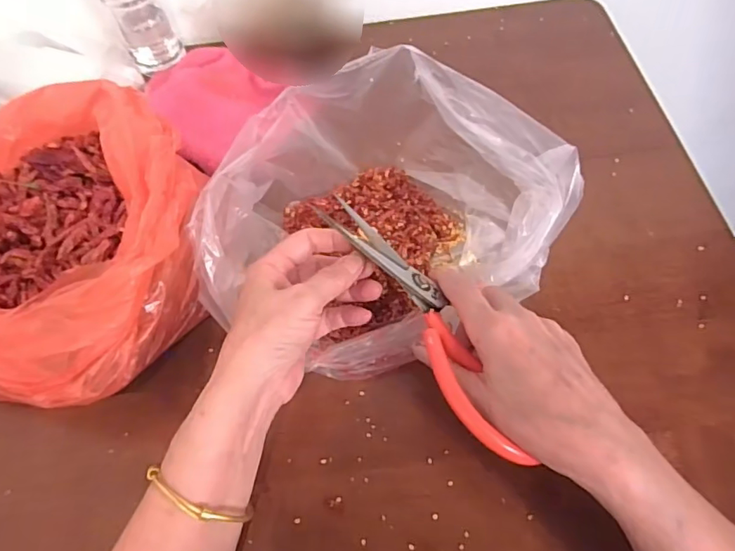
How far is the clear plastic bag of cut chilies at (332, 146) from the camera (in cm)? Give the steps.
Edge pixels: (245, 126), (539, 289)
Actual size ≈ 25.1 cm
Size in the image = √((539 - 245)² + (289 - 126)²) = 336 px
Focal length ≈ 510 px
Depth = focal length × actual size / size in the image = 510 × 25.1 / 336 = 38.1 cm
